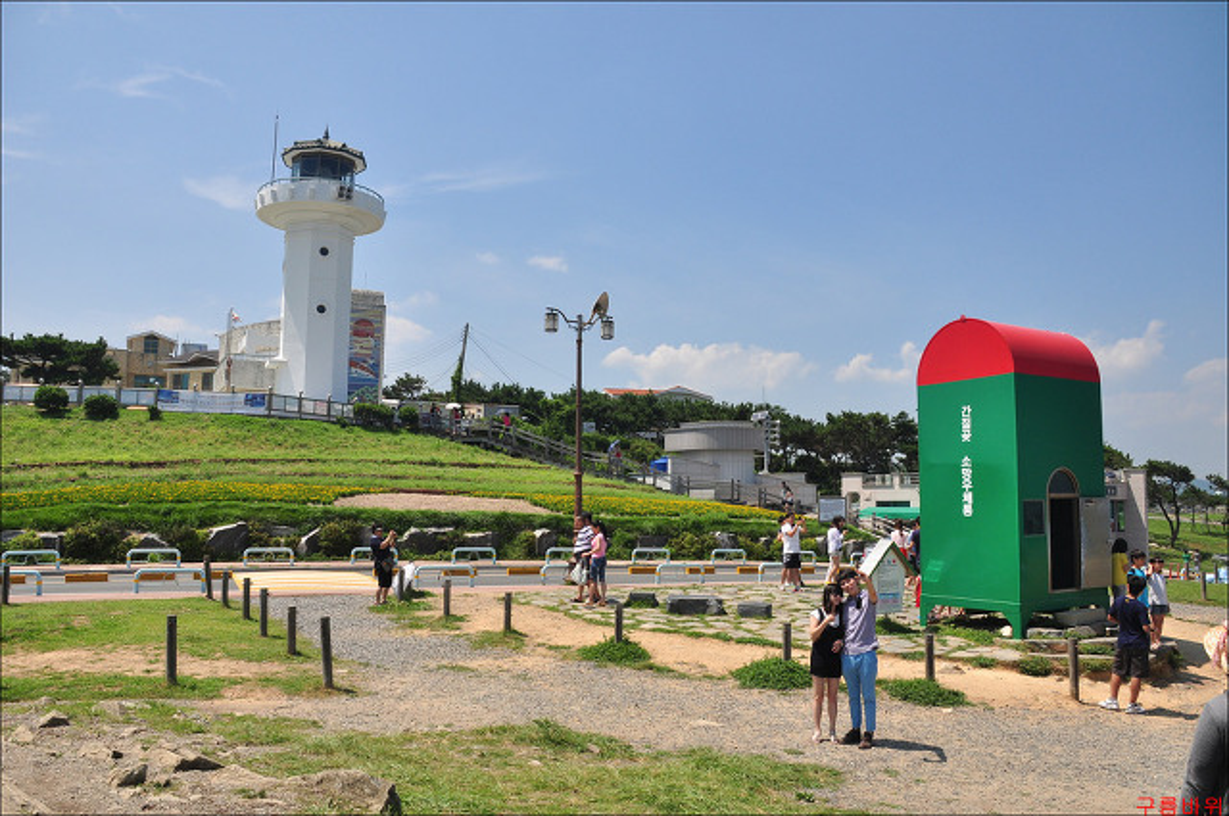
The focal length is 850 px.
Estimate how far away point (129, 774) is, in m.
6.270
